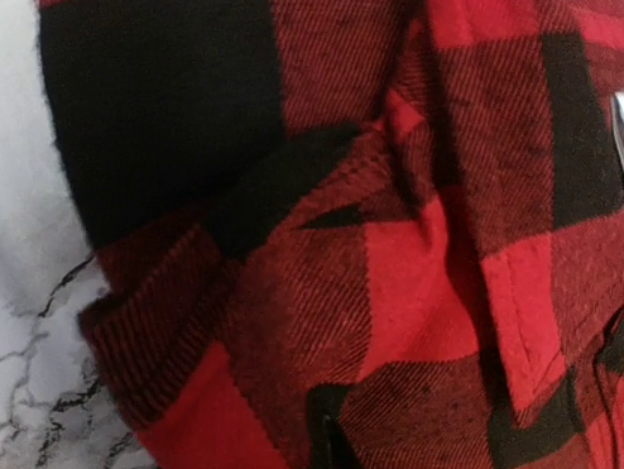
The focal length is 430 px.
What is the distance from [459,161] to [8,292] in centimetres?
9.2

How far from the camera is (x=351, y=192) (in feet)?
0.234

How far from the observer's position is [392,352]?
7.6cm

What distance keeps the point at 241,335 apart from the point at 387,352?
0.028 m

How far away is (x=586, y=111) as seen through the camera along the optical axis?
0.223ft

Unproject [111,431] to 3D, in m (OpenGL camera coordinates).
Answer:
(-0.045, -0.045, -0.082)

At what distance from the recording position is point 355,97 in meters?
0.077

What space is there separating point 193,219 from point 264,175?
0.016m

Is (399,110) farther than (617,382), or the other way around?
(617,382)

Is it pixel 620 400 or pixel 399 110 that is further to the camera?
pixel 620 400

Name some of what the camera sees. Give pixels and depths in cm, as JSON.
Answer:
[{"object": "flannel", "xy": [379, 223], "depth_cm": 7.1}]

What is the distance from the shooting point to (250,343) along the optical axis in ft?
0.206

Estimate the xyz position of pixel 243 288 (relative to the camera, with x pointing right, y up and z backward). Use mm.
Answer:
(-11, -8, -65)

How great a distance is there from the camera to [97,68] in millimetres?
67

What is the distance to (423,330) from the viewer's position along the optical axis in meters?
0.078

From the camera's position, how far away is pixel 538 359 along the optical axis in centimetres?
8.3

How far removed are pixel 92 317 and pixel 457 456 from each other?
0.085m
